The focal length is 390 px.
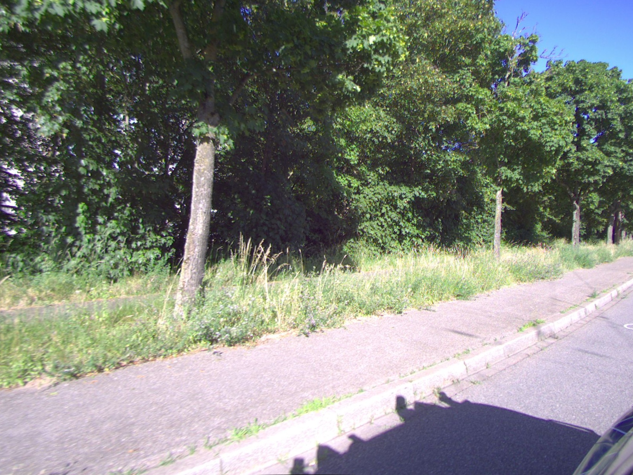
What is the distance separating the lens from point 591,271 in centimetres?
1462

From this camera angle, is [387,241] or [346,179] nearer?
[346,179]

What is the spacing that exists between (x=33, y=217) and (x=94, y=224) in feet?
3.74

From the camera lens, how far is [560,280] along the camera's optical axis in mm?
11710

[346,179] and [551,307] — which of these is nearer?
[551,307]

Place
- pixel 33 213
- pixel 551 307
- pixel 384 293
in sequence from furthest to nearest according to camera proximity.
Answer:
pixel 33 213, pixel 551 307, pixel 384 293

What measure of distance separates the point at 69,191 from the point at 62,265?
5.07 ft

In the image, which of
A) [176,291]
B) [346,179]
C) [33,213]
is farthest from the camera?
[346,179]

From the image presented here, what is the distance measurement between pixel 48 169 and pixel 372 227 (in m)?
9.84

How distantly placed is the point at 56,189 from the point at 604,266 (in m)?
19.9

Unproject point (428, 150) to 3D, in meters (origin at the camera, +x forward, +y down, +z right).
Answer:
(16.10, -3.41, 4.55)

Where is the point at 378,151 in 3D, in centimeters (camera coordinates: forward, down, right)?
(1502, -315, 238)

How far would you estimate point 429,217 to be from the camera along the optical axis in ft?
54.8

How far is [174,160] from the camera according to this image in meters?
13.9

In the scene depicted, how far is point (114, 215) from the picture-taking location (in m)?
8.74

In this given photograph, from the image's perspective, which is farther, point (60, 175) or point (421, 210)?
point (421, 210)

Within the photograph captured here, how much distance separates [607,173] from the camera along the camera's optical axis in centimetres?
1958

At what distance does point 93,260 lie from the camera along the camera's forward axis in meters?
8.51

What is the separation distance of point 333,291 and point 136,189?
16.4ft

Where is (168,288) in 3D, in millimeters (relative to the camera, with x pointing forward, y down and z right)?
(5673, 716, -2157)

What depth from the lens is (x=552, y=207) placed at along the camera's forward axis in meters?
31.5

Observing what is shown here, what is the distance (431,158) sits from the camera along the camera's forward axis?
1561 cm

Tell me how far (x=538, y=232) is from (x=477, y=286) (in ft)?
86.0
